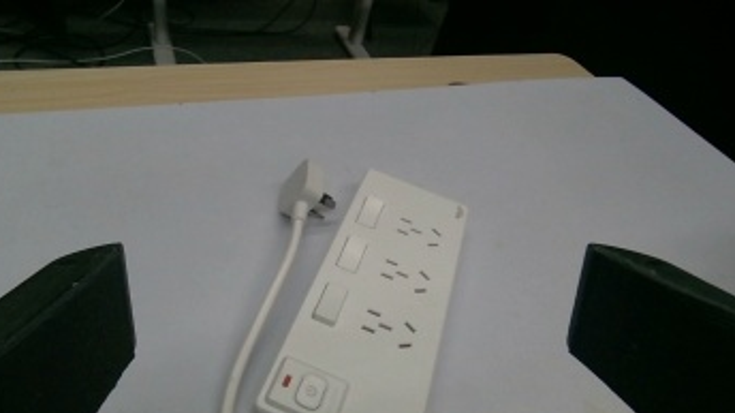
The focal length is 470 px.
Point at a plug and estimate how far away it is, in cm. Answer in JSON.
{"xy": [302, 187], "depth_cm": 33.0}
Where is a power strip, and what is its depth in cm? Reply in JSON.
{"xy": [340, 405], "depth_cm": 24.3}
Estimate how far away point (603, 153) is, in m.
0.499
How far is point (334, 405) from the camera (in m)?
0.241
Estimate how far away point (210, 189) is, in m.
0.356
